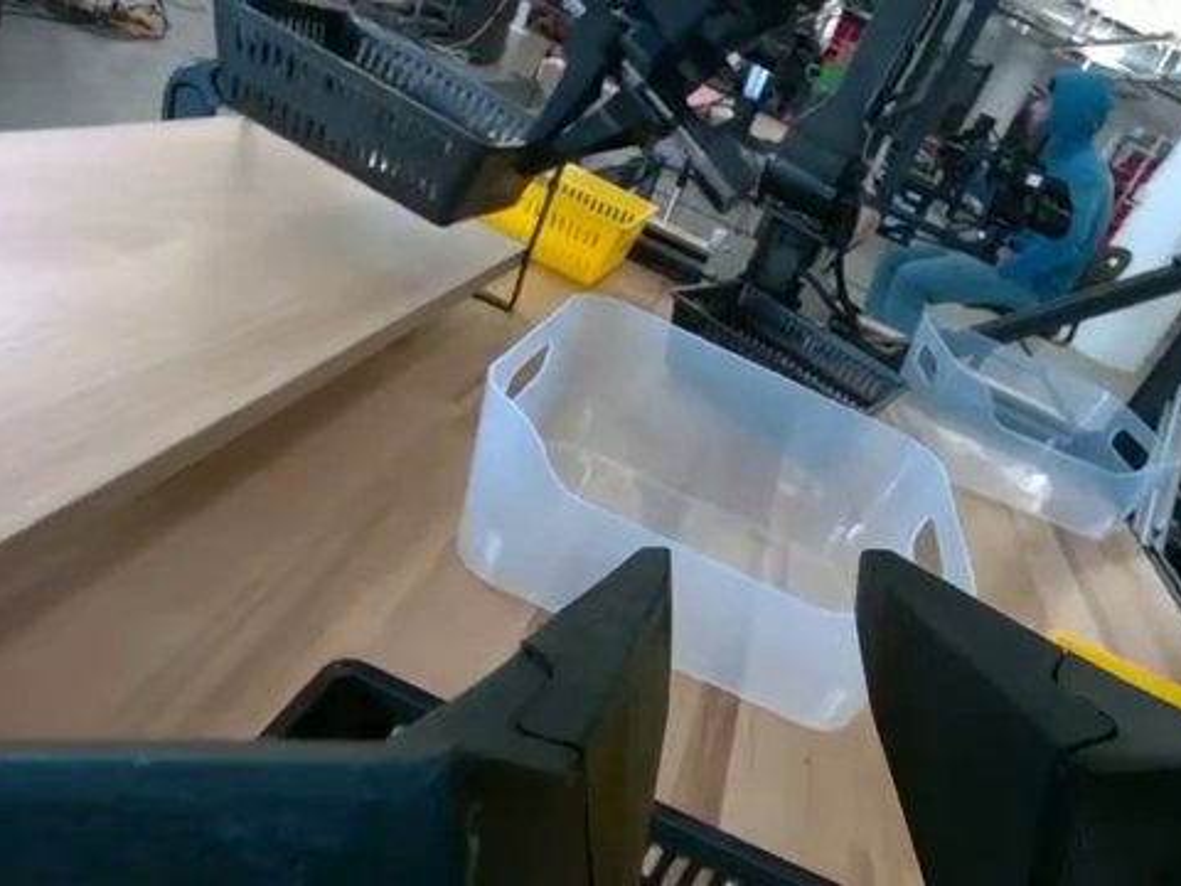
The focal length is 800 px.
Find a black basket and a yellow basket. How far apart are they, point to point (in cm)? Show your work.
Black basket: at (754, 316), depth ≈ 63.2 cm
Yellow basket: at (567, 242), depth ≈ 62.4 cm
Difference across the image ≈ 15.8 cm
Depth difference = 63.2 - 62.4 = 0.8 cm
Straight-line distance = √(difference across the image² + depth difference²) = √(15.8² + 0.8²) = 15.8 cm
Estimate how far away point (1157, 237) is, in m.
3.581
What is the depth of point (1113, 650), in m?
0.481
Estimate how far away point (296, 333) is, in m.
0.329
